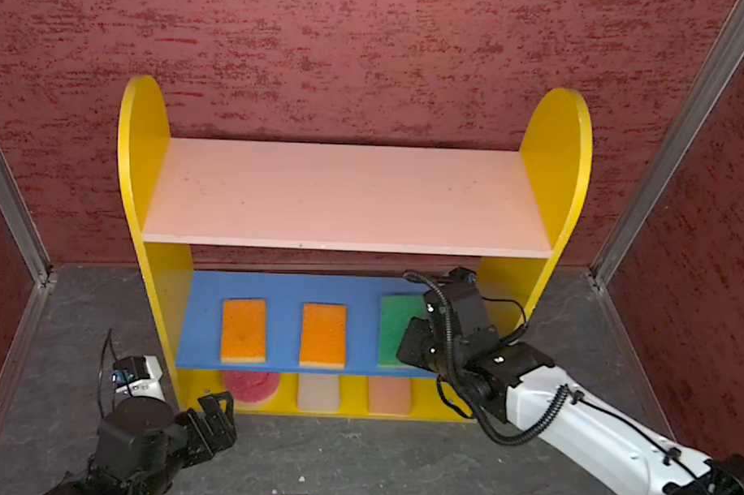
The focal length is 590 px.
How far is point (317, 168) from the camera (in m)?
0.80
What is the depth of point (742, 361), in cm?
89.0
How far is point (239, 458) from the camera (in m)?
0.96
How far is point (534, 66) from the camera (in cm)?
93.3
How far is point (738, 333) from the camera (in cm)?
89.8
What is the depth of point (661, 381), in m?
1.08
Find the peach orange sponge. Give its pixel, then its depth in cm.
(386, 395), 100.1 cm
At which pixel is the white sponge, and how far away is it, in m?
(317, 393), 0.996 m
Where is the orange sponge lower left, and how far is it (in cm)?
(322, 326), 93.7 cm
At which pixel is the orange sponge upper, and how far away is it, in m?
(244, 322), 0.939 m
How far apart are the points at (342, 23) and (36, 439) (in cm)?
81.8
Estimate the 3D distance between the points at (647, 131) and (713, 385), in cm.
45.1
